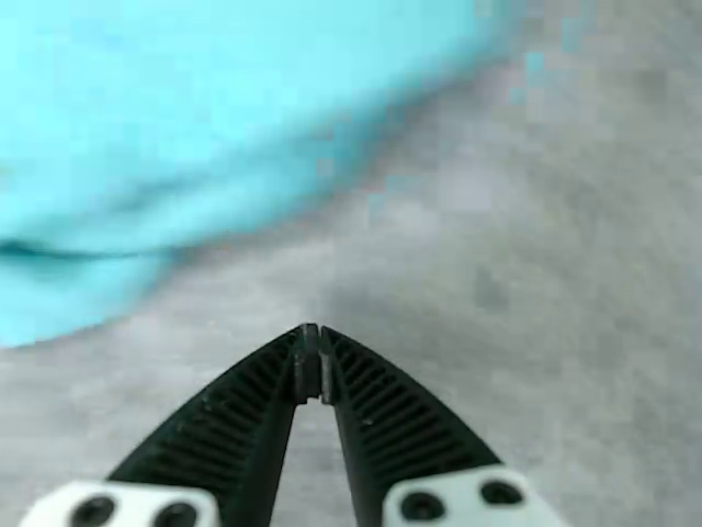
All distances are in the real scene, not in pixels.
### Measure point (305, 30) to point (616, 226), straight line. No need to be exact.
9 cm

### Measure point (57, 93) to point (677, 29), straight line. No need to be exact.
15 cm

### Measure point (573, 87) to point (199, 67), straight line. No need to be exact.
9 cm

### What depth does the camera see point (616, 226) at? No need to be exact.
13 cm

